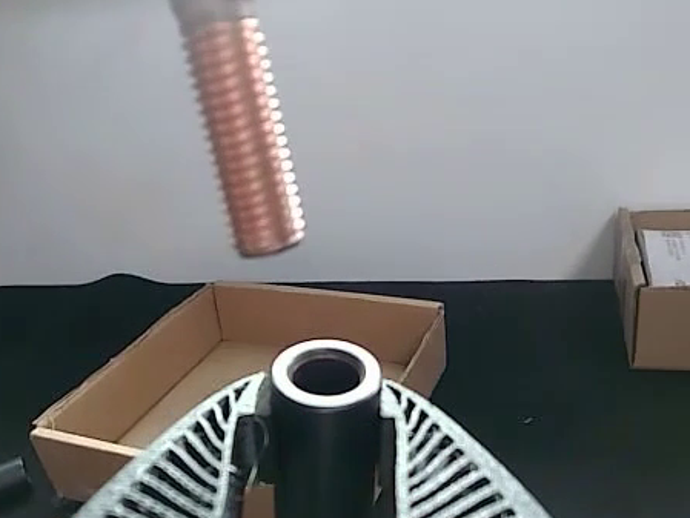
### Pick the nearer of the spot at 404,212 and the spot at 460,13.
the spot at 460,13

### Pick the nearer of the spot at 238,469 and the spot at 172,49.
the spot at 238,469

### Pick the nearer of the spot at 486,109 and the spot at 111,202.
the spot at 486,109

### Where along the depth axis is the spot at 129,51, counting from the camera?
48.2 cm

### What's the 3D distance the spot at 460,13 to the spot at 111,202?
29.3 cm

